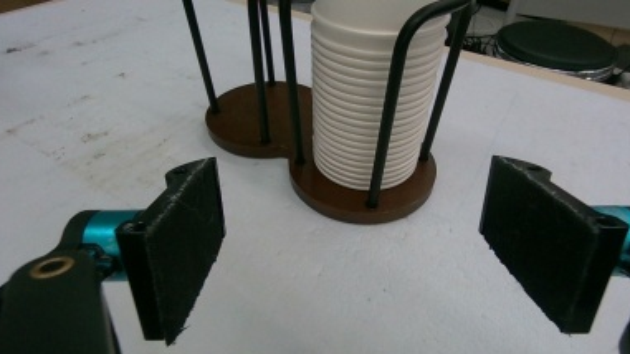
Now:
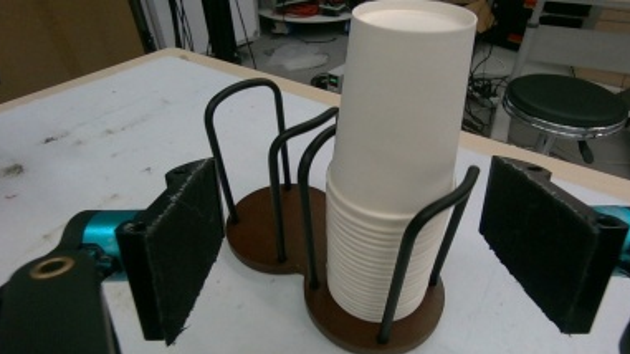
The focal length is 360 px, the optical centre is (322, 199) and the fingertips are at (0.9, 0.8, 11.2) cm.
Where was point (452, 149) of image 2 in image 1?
out of view
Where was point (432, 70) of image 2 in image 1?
out of view
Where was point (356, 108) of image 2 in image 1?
out of view
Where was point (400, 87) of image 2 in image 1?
out of view
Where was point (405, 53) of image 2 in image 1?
out of view
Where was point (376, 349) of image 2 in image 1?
[365, 212]
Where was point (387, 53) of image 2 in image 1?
out of view
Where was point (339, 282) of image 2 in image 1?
[324, 142]
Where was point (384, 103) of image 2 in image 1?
out of view
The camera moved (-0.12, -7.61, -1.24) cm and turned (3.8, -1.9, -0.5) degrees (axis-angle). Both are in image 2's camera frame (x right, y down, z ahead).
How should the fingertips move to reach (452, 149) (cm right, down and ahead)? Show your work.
In image 1: out of view, so can't triangulate
Depth by eye ≈ 17.5 cm
Right of the camera = (x - centre x) * depth / focal length = (452 - 322) * 17.5 / 360 = 6.3 cm
Down from the camera = (y - centre y) * depth / focal length = (149 - 199) * 17.5 / 360 = -2.4 cm
Offset = (right, down, depth) - fingertips = (6.3, -2.4, 17.5) - (0.9, 0.8, 11.2) = (5.4, -3.2, 6.3) cm
If I closed now, would that point be between the fingertips? no
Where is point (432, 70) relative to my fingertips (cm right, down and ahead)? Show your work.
In image 1: out of view, so can't triangulate
Depth by eye ≈ 14.4 cm
Right of the camera = (x - centre x) * depth / focal length = (432 - 322) * 14.4 / 360 = 4.4 cm
Down from the camera = (y - centre y) * depth / focal length = (70 - 199) * 14.4 / 360 = -5.2 cm
Offset = (right, down, depth) - fingertips = (4.4, -5.2, 14.4) - (0.9, 0.8, 11.2) = (3.5, -6.0, 3.2) cm
If I closed now, would that point be between the fingertips? no
